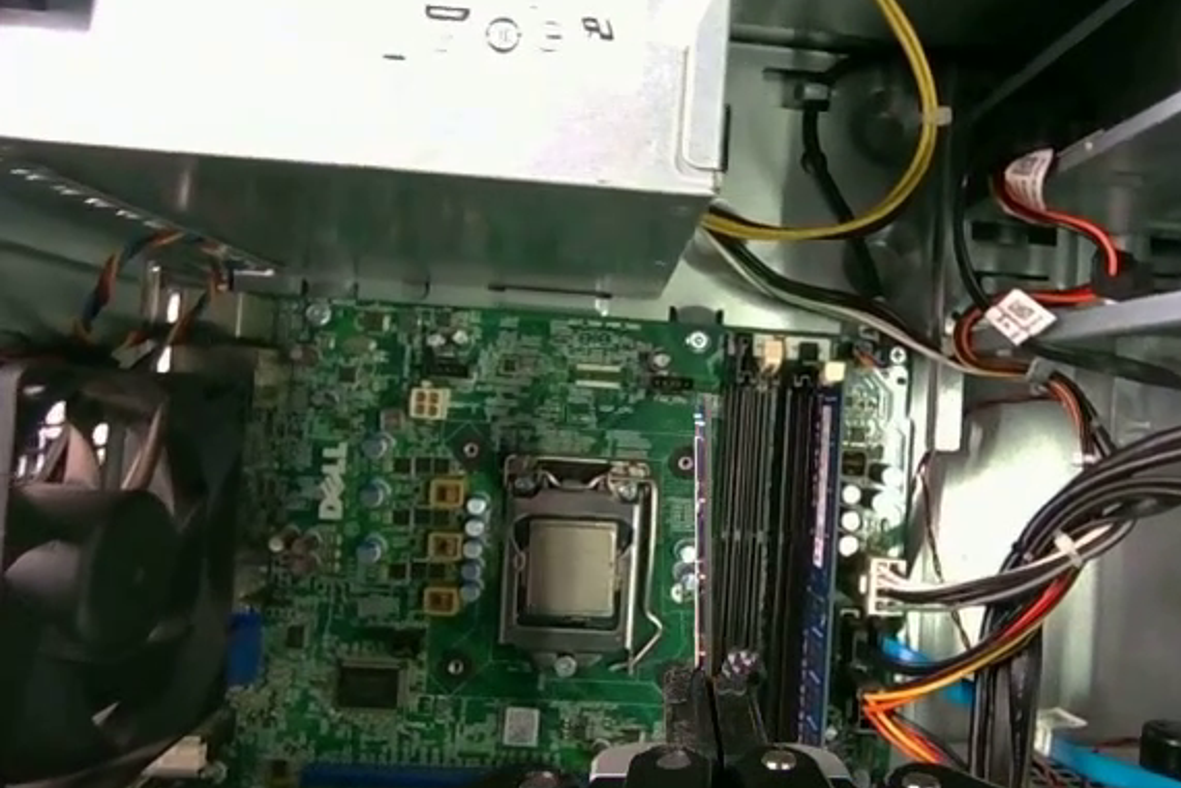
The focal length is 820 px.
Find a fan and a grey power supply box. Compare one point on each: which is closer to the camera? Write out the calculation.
Fan: at (116, 460), depth ~ 18.2 cm
Grey power supply box: at (425, 81), depth ~ 14.7 cm
Comparison: 14.7 < 18.2
Closer: grey power supply box
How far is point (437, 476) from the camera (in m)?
0.284
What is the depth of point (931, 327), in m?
0.306
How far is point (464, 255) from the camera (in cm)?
23.3
